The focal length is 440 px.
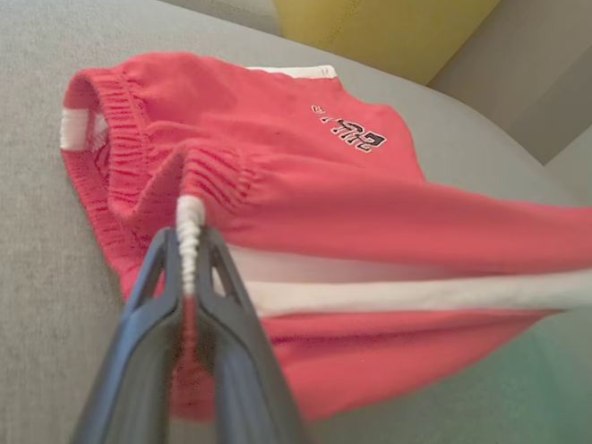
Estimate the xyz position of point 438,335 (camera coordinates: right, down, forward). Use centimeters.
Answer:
(4.6, 3.7, 16.1)

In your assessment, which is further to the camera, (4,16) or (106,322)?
(4,16)

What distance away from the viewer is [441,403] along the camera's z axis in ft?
0.85

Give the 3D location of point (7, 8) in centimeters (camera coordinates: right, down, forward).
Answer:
(-19.1, -14.6, 25.2)

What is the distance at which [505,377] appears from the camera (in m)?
0.31

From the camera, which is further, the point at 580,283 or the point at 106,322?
the point at 580,283

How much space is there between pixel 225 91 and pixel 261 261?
0.15m

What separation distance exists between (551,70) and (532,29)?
0.08m

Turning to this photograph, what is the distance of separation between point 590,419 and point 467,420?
13.3 cm

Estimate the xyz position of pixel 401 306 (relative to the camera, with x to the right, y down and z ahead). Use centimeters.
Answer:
(3.2, 2.7, 15.1)

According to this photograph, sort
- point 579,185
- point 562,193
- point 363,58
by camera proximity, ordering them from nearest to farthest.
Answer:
point 562,193
point 363,58
point 579,185

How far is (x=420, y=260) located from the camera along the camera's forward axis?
16.0 centimetres

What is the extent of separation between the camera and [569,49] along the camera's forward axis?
789mm

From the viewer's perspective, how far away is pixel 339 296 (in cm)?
14.0

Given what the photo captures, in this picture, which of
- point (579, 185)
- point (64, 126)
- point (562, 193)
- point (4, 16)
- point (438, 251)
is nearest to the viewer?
point (438, 251)

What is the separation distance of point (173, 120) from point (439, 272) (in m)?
0.13

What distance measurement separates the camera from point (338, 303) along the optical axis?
0.14m

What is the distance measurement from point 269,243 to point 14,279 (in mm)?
103

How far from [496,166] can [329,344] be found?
46.5 cm

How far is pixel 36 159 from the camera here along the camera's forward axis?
0.616 ft

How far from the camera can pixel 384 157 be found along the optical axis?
344 mm

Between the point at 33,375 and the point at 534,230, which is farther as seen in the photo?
the point at 534,230

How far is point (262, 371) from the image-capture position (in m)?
0.07
